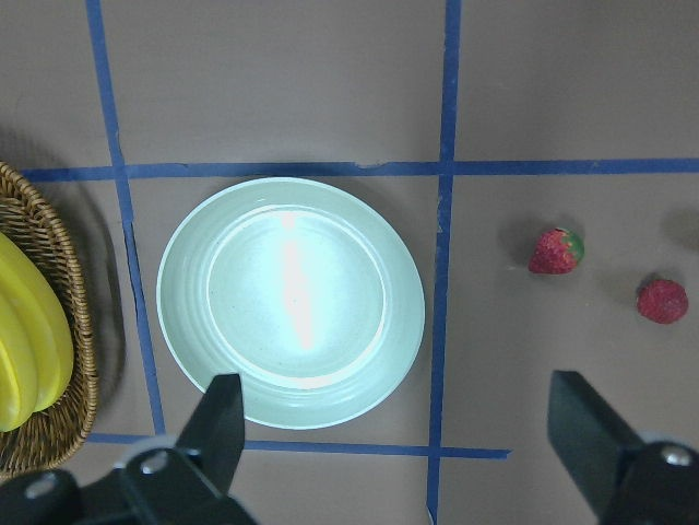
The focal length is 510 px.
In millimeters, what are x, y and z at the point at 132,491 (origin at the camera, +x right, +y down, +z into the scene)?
(-40, 41, 91)

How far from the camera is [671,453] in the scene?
0.326 feet

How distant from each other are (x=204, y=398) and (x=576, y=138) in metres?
0.30

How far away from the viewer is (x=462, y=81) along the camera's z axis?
33.5 centimetres

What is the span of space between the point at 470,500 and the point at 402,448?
0.08m

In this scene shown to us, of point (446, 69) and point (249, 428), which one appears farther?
point (249, 428)

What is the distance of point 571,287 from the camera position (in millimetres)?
373

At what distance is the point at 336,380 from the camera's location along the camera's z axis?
40.0 cm

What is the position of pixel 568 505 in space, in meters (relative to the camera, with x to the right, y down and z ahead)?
(0.179, 0.207, 0.432)

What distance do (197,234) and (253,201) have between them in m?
0.05

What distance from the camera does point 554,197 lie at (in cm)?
35.4

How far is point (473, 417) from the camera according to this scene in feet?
1.35

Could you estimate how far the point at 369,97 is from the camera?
1.124ft

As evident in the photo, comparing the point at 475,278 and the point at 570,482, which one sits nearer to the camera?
the point at 475,278

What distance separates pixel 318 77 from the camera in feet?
1.12

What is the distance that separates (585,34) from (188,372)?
0.36 meters

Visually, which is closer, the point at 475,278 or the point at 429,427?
the point at 475,278

